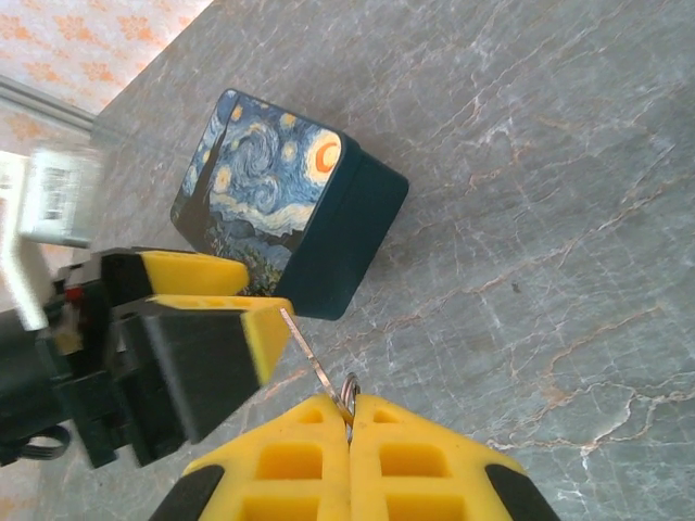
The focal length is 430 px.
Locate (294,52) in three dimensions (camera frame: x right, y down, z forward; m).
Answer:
(-0.059, -0.211, 0.437)

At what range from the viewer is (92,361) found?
0.569ft

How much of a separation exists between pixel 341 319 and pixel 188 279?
0.12 m

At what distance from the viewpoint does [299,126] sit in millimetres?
284

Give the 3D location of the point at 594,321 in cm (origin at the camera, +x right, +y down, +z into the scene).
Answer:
(12.6, 3.4, 21.9)

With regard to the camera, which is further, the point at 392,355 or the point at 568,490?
the point at 392,355

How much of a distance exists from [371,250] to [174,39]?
57.0 centimetres

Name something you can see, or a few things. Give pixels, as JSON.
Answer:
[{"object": "small ring", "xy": [350, 389]}, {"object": "key", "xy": [310, 353]}]

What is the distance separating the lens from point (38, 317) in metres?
0.17

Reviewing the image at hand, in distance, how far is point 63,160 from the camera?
0.17 meters

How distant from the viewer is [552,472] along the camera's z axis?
0.22 metres

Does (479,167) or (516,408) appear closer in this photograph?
(516,408)

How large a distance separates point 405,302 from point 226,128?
0.20 m

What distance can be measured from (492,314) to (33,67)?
0.87 metres

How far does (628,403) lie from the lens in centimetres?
20.3

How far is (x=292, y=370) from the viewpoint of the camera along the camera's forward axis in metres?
0.35

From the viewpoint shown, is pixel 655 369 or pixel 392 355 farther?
pixel 392 355

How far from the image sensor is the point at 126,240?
60.6cm
